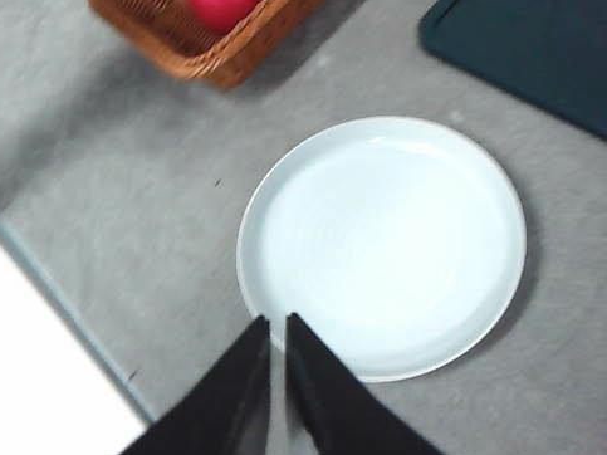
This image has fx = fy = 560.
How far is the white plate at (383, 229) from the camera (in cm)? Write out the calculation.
Physical span ~ 18.5 cm
Edges: (252, 196), (512, 294)
Span in pixels = sqrt((512 - 252)**2 + (294 - 196)**2) = 278 px
Distance = focal length * physical span / span in pixels = 560 * 18.5 / 278 = 37.3 cm
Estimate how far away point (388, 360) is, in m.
0.344
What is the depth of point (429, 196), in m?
0.386
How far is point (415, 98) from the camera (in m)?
0.430
